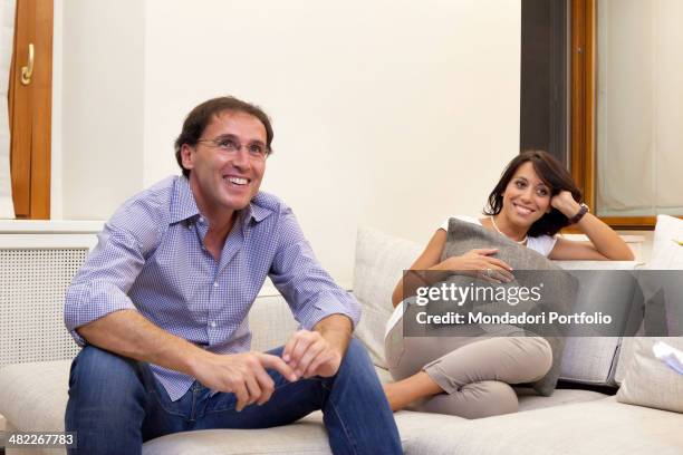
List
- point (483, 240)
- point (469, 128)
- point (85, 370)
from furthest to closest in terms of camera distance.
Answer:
point (469, 128) > point (483, 240) > point (85, 370)

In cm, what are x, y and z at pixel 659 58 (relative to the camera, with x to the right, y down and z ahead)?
(170, -90, 421)

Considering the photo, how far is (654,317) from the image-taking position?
6.53 feet

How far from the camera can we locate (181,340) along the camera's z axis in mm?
1436

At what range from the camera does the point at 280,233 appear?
5.98ft

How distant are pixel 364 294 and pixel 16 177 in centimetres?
135

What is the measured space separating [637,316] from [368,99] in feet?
4.63

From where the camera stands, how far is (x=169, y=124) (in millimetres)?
2613

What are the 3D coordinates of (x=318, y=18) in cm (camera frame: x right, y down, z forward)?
(-9, -78, 294)

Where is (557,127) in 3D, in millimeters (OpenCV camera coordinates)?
(1297, -600, 4734)

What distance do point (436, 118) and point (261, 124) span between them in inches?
63.9

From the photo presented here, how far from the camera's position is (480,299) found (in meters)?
2.17

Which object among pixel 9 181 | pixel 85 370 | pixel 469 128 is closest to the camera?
pixel 85 370

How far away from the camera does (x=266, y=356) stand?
142 cm

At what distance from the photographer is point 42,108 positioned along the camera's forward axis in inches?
114

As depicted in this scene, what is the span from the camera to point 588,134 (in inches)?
181

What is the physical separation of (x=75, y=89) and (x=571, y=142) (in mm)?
2944

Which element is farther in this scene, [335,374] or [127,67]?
[127,67]

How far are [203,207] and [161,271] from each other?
7.7 inches

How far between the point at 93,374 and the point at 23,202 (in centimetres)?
172

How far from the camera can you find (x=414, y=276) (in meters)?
2.34

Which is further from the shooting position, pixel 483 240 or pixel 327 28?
pixel 327 28
